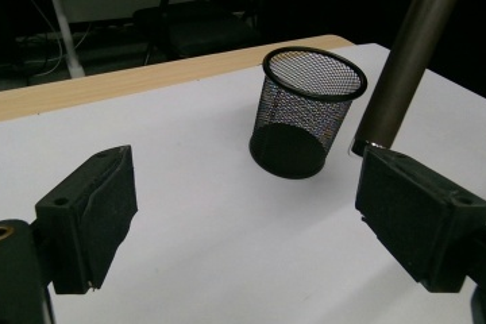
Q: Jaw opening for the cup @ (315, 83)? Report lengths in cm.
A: Roughly 7.5 cm
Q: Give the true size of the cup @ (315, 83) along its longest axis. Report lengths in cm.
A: Roughly 12.5 cm
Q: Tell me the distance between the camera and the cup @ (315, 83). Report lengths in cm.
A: Roughly 29.9 cm
